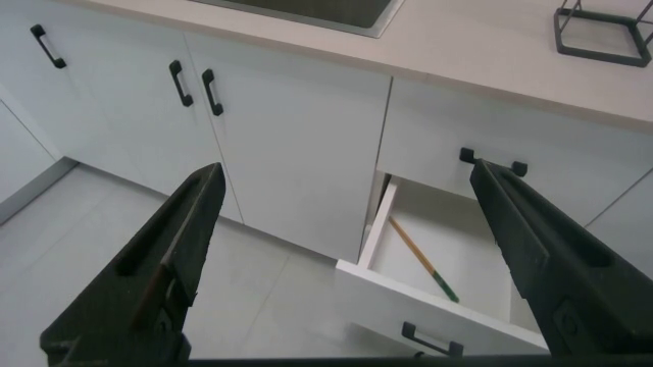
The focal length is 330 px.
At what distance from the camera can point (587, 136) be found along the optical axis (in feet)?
1.537

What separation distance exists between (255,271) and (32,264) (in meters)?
0.740

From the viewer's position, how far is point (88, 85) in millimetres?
856

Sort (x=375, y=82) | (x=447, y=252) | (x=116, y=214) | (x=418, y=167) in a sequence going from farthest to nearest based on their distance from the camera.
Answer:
(x=116, y=214) > (x=447, y=252) > (x=418, y=167) > (x=375, y=82)

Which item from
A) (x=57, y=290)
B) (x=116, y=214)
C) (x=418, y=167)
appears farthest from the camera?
(x=116, y=214)

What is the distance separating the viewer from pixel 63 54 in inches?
31.71

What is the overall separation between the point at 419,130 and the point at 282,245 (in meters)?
0.729

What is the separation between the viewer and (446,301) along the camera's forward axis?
517mm

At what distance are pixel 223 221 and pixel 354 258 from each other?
1.671 ft

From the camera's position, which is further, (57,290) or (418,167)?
(57,290)

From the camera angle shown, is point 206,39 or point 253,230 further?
point 253,230

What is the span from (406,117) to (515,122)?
6.40 inches

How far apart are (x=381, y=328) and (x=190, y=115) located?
625mm

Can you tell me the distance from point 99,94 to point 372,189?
0.733 metres

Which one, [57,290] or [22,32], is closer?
[22,32]

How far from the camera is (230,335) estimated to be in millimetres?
993

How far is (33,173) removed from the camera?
3.994 feet

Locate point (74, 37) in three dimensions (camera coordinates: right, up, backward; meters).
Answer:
(-0.537, 0.322, -0.741)

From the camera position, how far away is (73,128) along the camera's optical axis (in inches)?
41.93

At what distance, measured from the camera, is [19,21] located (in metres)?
0.778

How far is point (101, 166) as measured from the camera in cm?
119.5

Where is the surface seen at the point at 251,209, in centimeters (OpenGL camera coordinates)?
(-20.8, -7.3, -101.3)

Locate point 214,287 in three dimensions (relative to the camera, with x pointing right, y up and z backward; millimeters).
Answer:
(-339, -329, -1077)
